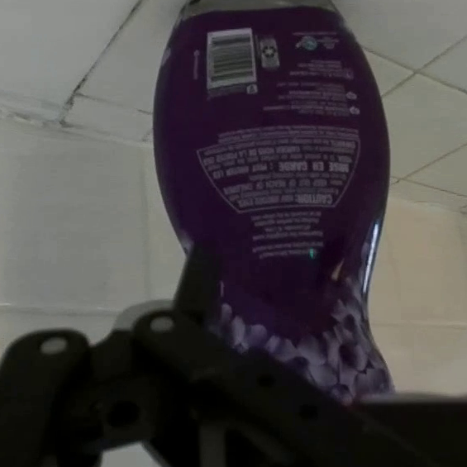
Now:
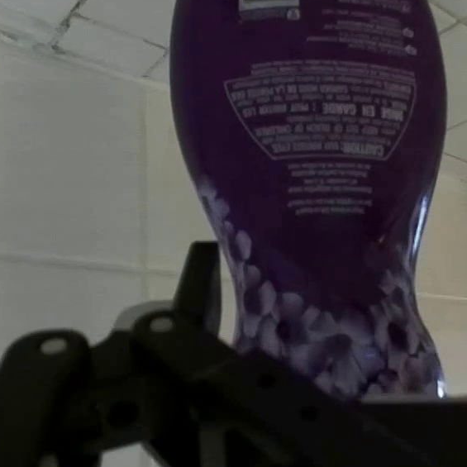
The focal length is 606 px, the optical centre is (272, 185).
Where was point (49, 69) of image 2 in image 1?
[57, 142]
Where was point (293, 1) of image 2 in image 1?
[252, 77]
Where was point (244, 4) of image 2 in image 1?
[211, 83]
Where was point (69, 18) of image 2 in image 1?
[72, 98]
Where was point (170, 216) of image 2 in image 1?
[172, 263]
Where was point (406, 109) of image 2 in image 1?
[351, 162]
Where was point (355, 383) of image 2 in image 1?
hidden
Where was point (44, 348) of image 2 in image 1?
on the gripper
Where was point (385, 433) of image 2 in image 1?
on the gripper
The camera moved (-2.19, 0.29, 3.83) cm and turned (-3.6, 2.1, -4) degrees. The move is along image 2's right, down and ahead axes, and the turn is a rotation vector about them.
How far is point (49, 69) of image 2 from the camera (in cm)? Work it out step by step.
Same point in image 1: (57, 142)
Lens distortion: small
Corrected for the turn = (57, 142) rotated by (3.6, -2.1, 4) degrees = (35, 87)
Shift in y = 87 - 69 = 18 px
Pixels from centre = 87 - 185 = -98 px
Depth = (focal length * move down - pixels from centre * move ahead) / shift = (606 * 0.29 - (-98) * 3.83) / 18 = (175.74 - (-375.34)) / 18 = 551.08 / 18 = 30.6 cm
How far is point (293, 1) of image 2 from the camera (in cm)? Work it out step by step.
Same point in image 1: (252, 77)
Lens distortion: small
Corrected for the turn = (252, 77) rotated by (3.6, -2.1, 4) degrees = (238, 35)
Shift in x = 238 - 293 = -55 px
Pixels from centre = 238 - 272 = -34 px
Depth = (focal length * move right - pixels from centre * move ahead) / shift = (606 * (-2.19) - (-34) * 3.83) / (-55) = (-1327.14 - (-130.22)) / (-55) = -1196.92 / (-55) = 21.8 cm
